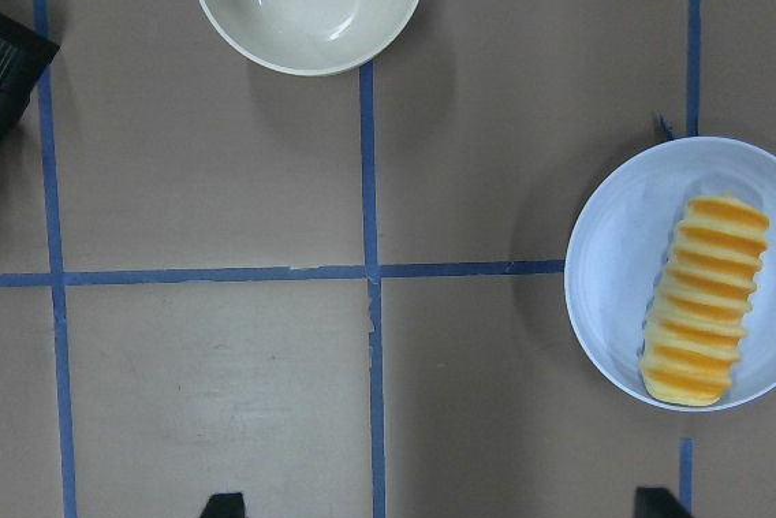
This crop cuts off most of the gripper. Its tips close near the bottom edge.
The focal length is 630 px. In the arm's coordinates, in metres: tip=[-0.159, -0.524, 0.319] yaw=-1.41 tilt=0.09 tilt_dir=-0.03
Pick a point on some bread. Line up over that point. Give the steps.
Bread: at (704, 301)
Spot straight below the gripper: (399, 338)
Gap right in the picture ≈ 0.212 m
Gap up in the picture ≈ 0.026 m
Picture right, in the arm's axes = (cos(yaw), sin(yaw)) = (cos(-1.41), sin(-1.41)) = (0.160, -0.987)
Picture up, in the arm's axes = (-sin(yaw), cos(yaw)) = (0.987, 0.160)
Move = gap right × picture right + gap up × picture up = 0.212 × (0.160, -0.987) + 0.026 × (0.987, 0.160) = (0.060, -0.205) m
Target = tip + move = (-0.159, -0.524) + (0.060, -0.205) = (-0.099, -0.729) m
Length of the move = √(0.060² + (-0.205)²) = 0.214 m
Lined up already (within 0.02 m)? 0.214 ≥ 0.02, so no
